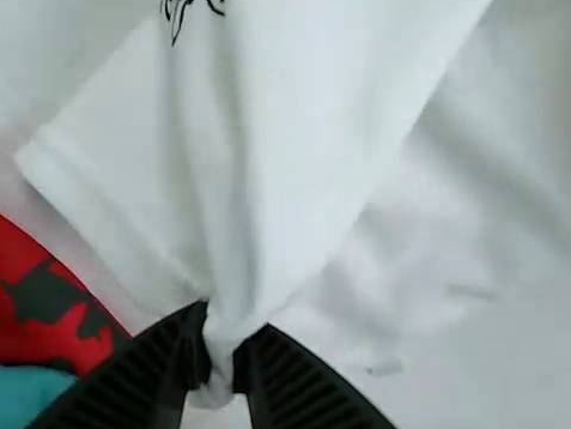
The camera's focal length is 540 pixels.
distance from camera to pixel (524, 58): 18.4 centimeters
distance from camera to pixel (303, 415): 9.3 centimeters
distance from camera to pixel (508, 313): 22.7 centimeters
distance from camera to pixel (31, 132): 18.7 centimeters
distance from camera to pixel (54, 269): 19.3 centimeters
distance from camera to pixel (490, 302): 22.4 centimeters
